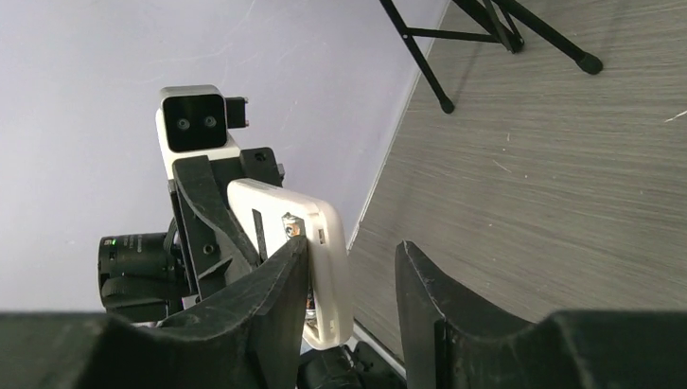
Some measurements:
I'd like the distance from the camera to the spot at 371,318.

about 63.4 centimetres

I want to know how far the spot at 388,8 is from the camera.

about 49.4 centimetres

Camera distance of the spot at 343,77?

about 75.5 centimetres

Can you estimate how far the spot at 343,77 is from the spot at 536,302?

about 51.0 centimetres

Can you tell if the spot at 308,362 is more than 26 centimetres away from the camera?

yes

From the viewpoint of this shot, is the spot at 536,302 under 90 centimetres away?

yes

